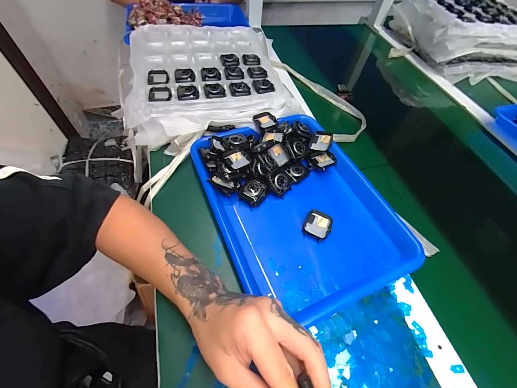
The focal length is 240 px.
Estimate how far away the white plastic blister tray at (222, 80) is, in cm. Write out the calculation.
Endpoints: (121, 105), (300, 105)
Actual size ~ 39.5 cm
Size in pixels = 300 - 121 = 179 px
Distance = focal length * actual size / size in pixels = 240 * 39.5 / 179 = 53.0 cm
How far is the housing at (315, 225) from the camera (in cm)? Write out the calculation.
Endpoints: (305, 219), (330, 231)
Actual size ~ 4.3 cm
Size in pixels = sqrt((330 - 305)**2 + (231 - 219)**2) = 28 px
Distance = focal length * actual size / size in pixels = 240 * 4.3 / 28 = 36.9 cm
